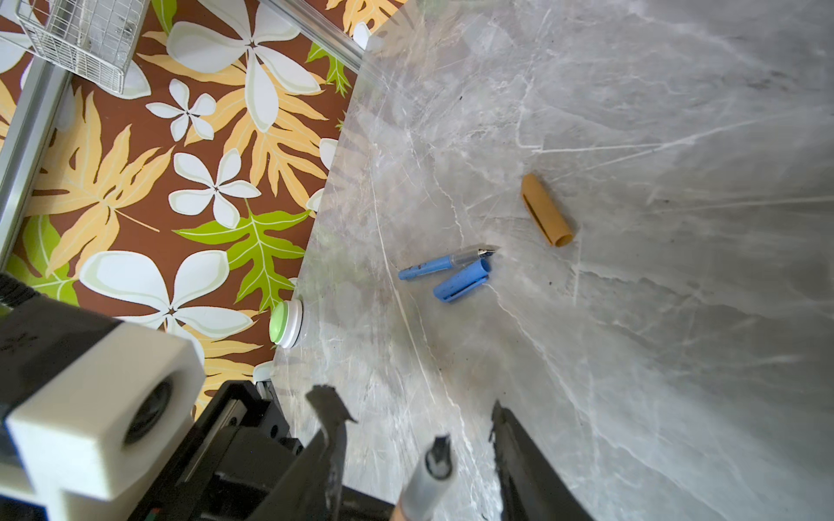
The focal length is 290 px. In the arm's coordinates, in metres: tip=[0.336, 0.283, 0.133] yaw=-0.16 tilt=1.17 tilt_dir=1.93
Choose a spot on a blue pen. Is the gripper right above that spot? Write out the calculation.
Blue pen: at (467, 255)
Where the gripper would land: (578, 418)
Error right in the picture ≈ -0.057 m
Error up in the picture ≈ 0.114 m
Picture right, in the arm's axes = (cos(yaw), sin(yaw)) = (cos(-0.16), sin(-0.16)) = (0.987, -0.159)
Picture up, in the arm's axes = (-sin(yaw), cos(yaw)) = (0.159, 0.987)
Move = error right * picture right + error up * picture up = -0.057 * (0.987, -0.159) + 0.114 * (0.159, 0.987) = (-0.038, 0.122) m
Target = tip + move = (0.336, 0.283) + (-0.038, 0.122) = (0.298, 0.405) m
Distance to move = sqrt((-0.038)^2 + 0.122^2) = 0.128 m
Lined up (within 0.02 m)? 0.128 >= 0.02, so no
